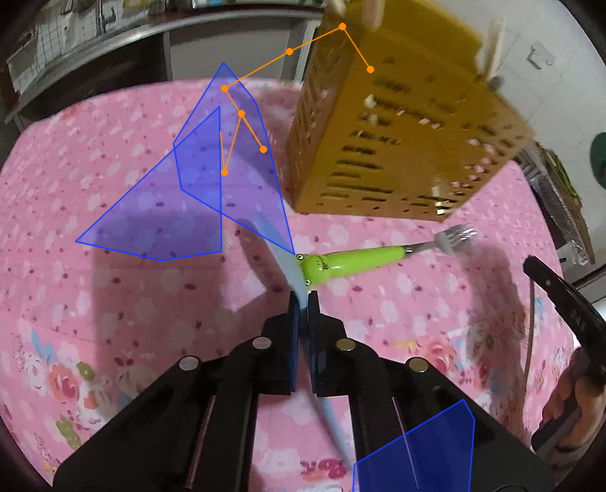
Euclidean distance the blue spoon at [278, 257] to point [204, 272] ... 4.6 centimeters
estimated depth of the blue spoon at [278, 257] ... 13.1 centimeters
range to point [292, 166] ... 16.8 centimeters
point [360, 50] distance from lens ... 6.3 centimeters
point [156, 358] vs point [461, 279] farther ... point [461, 279]
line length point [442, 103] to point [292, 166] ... 11.3 centimeters
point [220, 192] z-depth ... 15.7 centimeters
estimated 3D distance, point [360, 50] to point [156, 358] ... 17.6 centimeters
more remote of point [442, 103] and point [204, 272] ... point [204, 272]
